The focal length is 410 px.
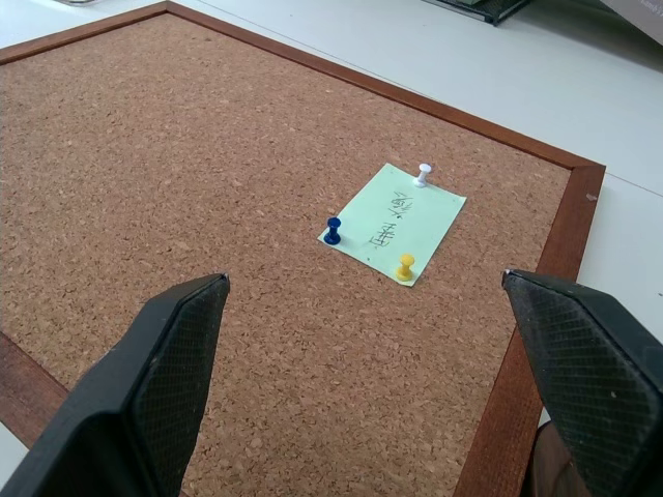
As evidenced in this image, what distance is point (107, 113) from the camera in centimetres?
24.8

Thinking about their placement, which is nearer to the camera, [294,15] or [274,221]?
[274,221]

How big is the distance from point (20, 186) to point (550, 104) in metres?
0.38

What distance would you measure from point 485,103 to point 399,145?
0.397ft

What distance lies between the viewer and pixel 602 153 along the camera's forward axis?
0.969 feet

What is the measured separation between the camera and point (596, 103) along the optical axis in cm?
35.0

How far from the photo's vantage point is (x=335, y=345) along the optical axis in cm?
15.9

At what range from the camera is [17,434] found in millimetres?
128

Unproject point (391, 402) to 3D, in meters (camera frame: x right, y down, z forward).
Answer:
(0.023, 0.055, 0.146)

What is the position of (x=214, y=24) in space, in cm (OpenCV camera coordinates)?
(-9.6, -19.4, 34.9)

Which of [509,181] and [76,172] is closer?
[76,172]

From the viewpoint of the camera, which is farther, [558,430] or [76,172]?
[76,172]

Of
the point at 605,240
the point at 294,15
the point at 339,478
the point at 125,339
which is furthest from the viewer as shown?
the point at 294,15

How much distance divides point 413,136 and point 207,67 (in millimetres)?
161

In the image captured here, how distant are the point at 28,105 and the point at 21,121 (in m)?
0.02

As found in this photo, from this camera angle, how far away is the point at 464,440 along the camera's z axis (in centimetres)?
14.0

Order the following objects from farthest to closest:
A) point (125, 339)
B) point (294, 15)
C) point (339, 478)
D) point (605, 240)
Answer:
1. point (294, 15)
2. point (605, 240)
3. point (339, 478)
4. point (125, 339)

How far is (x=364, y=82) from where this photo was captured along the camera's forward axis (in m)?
0.30

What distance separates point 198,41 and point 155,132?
0.13 meters

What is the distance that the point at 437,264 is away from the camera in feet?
0.63

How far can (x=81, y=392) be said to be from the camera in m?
0.06

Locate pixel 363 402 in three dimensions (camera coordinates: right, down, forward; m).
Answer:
(0.013, 0.055, 0.145)

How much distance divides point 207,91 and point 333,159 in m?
0.11
